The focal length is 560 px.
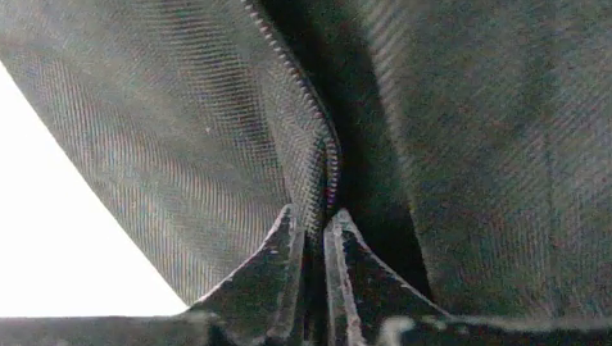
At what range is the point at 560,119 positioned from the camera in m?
0.13

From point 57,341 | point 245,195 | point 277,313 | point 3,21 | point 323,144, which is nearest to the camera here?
point 57,341

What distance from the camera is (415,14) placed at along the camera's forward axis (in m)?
0.12

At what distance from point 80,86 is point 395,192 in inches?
4.17

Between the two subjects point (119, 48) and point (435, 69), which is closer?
point (435, 69)

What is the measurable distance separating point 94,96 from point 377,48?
96 millimetres

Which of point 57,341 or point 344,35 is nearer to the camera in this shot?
point 57,341

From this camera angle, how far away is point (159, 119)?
0.536 ft

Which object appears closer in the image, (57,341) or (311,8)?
(57,341)

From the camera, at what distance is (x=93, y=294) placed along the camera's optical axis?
0.674 ft

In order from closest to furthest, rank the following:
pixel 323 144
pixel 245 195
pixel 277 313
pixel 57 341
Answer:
1. pixel 57 341
2. pixel 277 313
3. pixel 323 144
4. pixel 245 195

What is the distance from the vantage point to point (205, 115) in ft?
0.50

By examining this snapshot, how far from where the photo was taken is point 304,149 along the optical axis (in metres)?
0.13

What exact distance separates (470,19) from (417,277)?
0.07 meters

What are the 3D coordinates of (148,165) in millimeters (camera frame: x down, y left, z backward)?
(-2, 48, -173)

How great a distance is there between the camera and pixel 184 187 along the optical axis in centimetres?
16.8

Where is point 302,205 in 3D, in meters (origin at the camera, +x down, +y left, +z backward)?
(0.008, 0.001, -0.134)

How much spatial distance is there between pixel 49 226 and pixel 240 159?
92 mm

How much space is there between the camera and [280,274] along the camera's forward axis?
96 mm

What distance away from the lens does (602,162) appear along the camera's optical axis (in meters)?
0.12

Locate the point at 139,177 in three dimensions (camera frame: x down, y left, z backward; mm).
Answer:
(1, 52, -175)

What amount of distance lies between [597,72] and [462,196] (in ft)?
0.14
